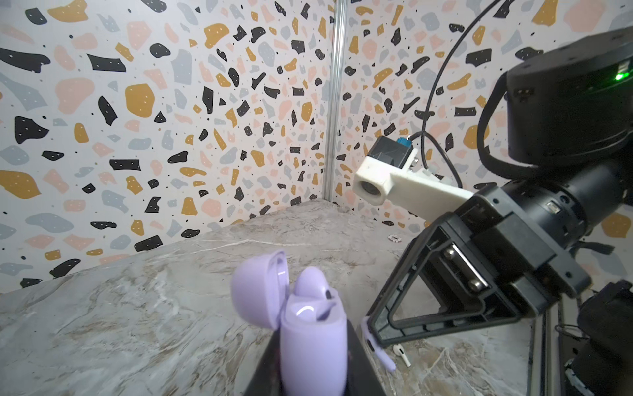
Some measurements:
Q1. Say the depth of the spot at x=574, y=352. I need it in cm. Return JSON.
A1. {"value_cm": 36.5}

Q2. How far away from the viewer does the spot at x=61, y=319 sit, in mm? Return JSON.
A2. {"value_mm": 371}

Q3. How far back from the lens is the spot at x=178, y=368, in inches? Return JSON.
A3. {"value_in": 12.2}

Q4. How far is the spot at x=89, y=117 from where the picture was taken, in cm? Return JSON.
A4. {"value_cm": 44.0}

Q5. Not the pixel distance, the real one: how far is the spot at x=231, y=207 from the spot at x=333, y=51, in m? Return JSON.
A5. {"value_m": 0.635}

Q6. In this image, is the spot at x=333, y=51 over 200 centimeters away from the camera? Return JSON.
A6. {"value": false}

